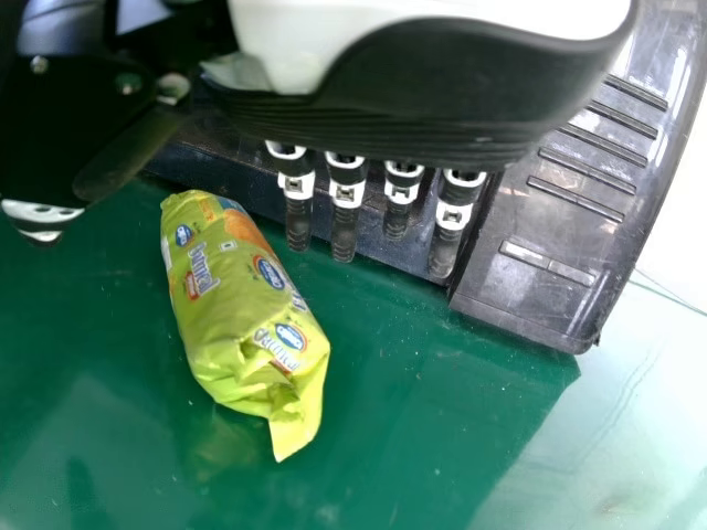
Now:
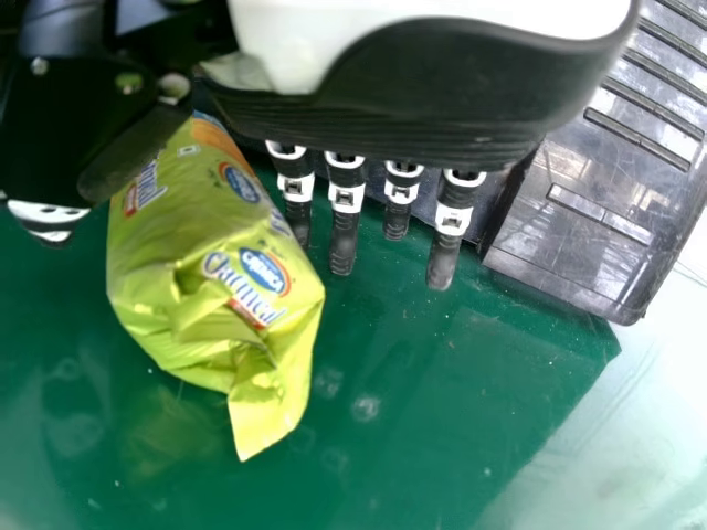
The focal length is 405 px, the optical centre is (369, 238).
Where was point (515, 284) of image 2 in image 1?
[478, 322]
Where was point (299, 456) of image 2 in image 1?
[302, 455]
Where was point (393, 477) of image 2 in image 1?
[368, 469]
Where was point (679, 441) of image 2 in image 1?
[619, 449]
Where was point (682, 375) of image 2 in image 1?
[633, 394]
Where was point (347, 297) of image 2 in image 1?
[336, 340]
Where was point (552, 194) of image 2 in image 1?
[503, 249]
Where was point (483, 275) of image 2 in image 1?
[452, 315]
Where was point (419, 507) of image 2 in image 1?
[386, 489]
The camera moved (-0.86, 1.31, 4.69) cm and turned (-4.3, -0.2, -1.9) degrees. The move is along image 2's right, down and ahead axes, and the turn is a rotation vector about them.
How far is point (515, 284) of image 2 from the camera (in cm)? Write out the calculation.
Match in image 1: (478, 322)
Lens distortion: small
With the camera's turn undone = (478, 322) rotated by (4.3, 0.2, 1.9) degrees = (476, 294)
Shift in x = 476 - 515 = -39 px
Pixels from centre = 476 - 369 = 107 px
Depth = (focal length · move right - pixels from centre · move ahead) / shift = (405 · (-0.86) - 107 · 4.69) / (-39) = (-348.3 - 501.83) / (-39) = -850.13 / (-39) = 21.8 cm
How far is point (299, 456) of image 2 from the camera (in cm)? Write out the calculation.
Match in image 1: (302, 455)
Lens distortion: too large to triangulate
Estimated depth ≈ 9.1 cm
